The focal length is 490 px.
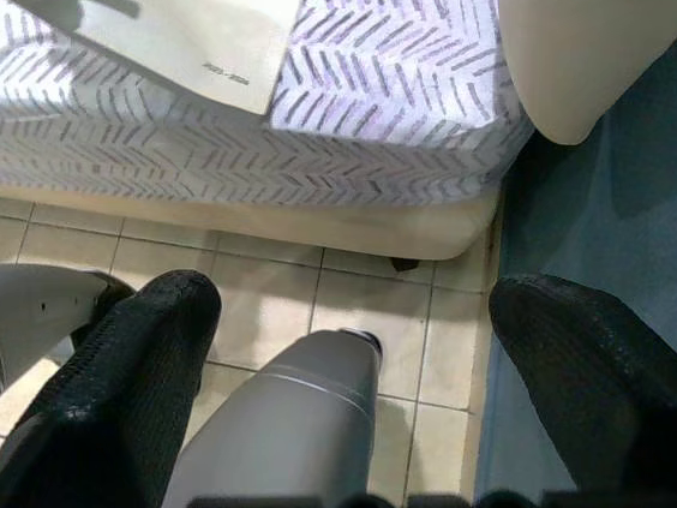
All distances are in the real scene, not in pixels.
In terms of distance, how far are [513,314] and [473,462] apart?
2.119ft

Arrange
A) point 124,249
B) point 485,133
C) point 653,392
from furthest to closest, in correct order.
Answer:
point 124,249
point 485,133
point 653,392

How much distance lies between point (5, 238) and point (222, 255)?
433 millimetres

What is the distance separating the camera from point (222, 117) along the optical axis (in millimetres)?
402

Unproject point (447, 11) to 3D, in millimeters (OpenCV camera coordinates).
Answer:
(83, -185, 373)

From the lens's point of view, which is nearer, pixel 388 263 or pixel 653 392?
pixel 653 392

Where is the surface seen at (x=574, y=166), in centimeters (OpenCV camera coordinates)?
(21.7, -8.1, 45.3)

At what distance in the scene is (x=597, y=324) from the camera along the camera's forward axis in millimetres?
73

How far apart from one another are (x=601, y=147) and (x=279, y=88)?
0.27 meters

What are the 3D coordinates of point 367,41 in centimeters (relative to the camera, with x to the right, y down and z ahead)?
(2.2, -16.4, 37.7)

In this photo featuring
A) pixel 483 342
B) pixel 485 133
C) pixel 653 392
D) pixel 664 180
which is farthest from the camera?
pixel 483 342

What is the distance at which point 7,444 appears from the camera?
55 millimetres

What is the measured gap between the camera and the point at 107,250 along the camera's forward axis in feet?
2.81

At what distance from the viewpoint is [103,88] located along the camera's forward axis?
408 millimetres

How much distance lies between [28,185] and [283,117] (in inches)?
16.82

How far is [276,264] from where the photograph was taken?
806 mm

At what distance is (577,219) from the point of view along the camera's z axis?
42.9 cm

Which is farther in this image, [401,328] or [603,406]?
[401,328]

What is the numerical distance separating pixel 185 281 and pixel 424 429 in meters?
0.70

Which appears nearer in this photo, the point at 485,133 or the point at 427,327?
the point at 485,133

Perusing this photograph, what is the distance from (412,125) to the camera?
1.236ft

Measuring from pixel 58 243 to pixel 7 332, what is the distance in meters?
0.64

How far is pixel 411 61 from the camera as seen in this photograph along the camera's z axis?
37.0 centimetres
